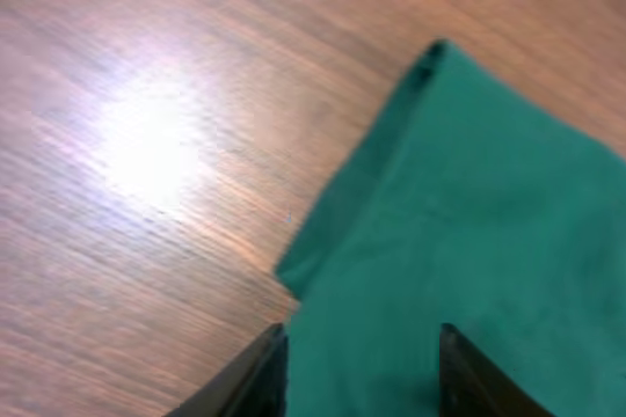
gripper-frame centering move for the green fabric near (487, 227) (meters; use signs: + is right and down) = [0.07, 0.03]
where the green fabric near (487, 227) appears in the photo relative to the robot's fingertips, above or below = above
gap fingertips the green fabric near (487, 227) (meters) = 0.14
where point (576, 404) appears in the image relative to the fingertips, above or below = below
